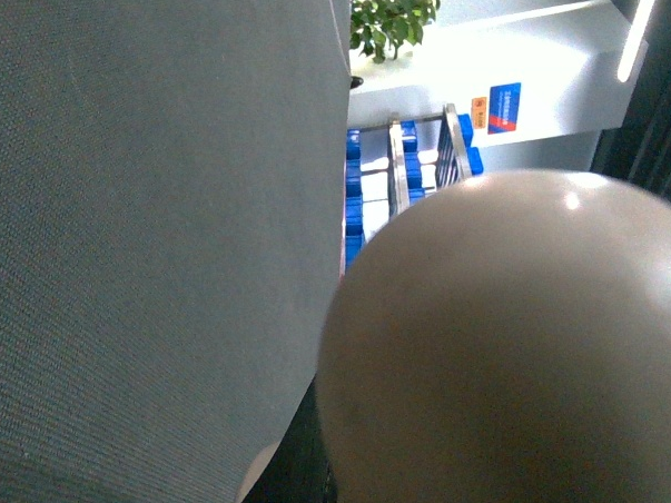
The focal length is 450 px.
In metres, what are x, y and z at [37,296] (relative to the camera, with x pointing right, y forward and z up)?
(-0.118, 0.176, -0.018)

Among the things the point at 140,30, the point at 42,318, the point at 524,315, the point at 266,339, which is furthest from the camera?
the point at 266,339

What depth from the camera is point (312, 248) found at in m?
0.642

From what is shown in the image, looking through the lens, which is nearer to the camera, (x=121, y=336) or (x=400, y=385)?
(x=400, y=385)

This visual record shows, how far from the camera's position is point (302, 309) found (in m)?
0.555

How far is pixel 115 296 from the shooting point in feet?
0.720

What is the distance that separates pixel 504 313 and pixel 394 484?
0.029 meters

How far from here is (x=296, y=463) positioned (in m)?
0.077

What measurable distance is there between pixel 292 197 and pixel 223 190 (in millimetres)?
215

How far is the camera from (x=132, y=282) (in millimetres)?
233

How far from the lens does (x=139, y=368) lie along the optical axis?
9.09 inches

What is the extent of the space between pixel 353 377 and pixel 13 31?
203 mm

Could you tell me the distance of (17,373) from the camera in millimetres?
165

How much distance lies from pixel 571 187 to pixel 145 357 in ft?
0.742

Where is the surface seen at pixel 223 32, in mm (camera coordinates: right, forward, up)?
(-101, 403, 197)

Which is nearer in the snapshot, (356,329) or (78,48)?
(356,329)

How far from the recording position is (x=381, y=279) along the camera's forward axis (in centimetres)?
7.1

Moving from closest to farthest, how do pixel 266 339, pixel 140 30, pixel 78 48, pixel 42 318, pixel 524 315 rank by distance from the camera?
1. pixel 524 315
2. pixel 42 318
3. pixel 78 48
4. pixel 140 30
5. pixel 266 339

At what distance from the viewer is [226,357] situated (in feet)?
1.084

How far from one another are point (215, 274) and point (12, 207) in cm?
16.5

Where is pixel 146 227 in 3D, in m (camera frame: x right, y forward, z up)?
(-0.106, 0.250, 0.013)

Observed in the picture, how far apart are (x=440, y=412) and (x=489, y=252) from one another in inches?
0.94

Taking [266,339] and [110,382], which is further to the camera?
[266,339]
